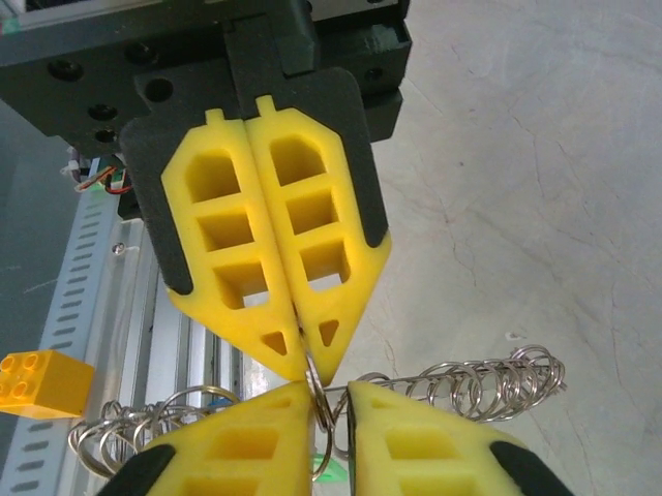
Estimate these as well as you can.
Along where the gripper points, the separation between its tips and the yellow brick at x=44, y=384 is 0.11 m.
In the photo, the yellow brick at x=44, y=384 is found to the left of the gripper.
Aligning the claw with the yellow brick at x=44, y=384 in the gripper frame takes 0.16 m left and 0.10 m down.
